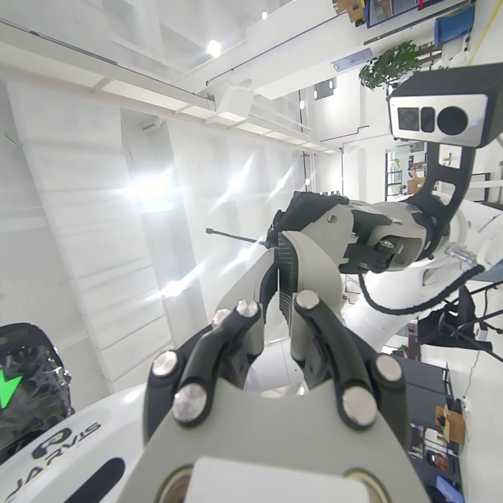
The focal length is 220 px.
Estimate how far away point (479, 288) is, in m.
2.847
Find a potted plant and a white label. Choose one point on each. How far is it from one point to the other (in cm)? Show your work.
Potted plant: at (387, 68), depth ≈ 441.9 cm
White label: at (228, 494), depth ≈ 4.6 cm
Gap in the image plane ≈ 421.4 cm
Depth gap = 441.9 - 4.6 = 437.3 cm
Straight-line distance = sqrt(gap in the image plane^2 + depth gap^2) = sqrt(421.4^2 + 437.3^2) = 607.3 cm
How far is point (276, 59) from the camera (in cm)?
468.2
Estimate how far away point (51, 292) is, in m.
3.649
